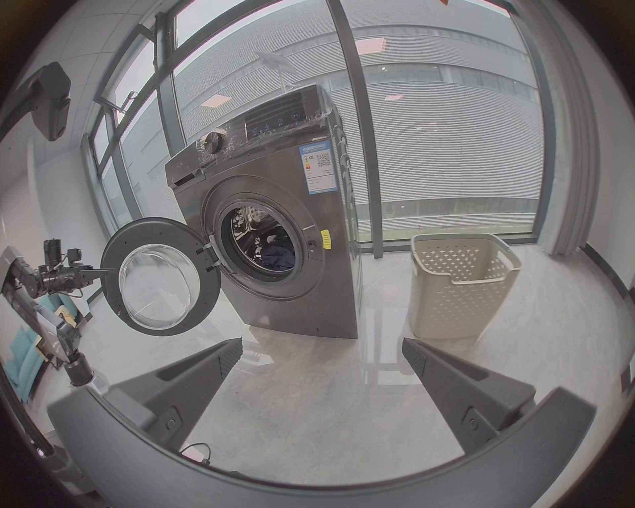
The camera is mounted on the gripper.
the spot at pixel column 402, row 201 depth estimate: 1.027 m
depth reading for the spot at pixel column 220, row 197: 0.467 m
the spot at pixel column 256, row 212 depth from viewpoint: 0.598 m
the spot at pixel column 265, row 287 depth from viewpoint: 0.620 m
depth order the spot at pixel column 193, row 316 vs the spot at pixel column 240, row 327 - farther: The spot at pixel column 240, row 327
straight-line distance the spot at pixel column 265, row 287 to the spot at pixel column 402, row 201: 0.965 m
